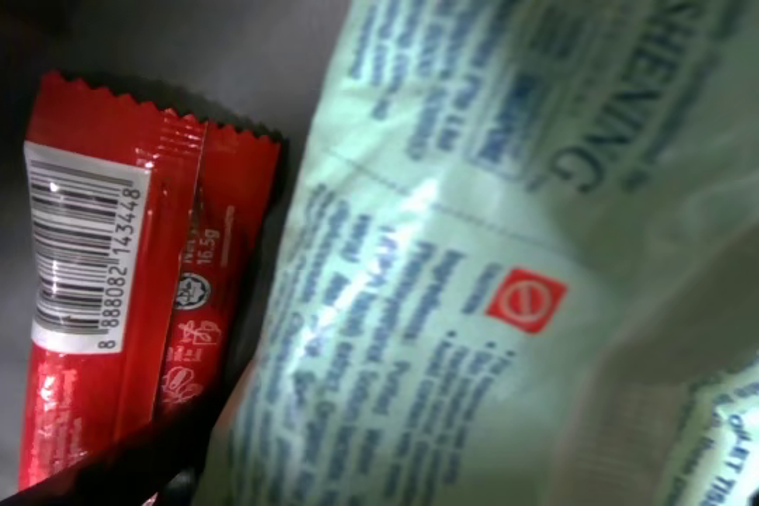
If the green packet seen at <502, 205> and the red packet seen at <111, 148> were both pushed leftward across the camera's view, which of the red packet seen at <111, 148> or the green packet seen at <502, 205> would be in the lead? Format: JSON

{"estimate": "the red packet"}

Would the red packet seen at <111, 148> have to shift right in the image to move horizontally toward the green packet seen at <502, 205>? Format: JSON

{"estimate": "yes"}

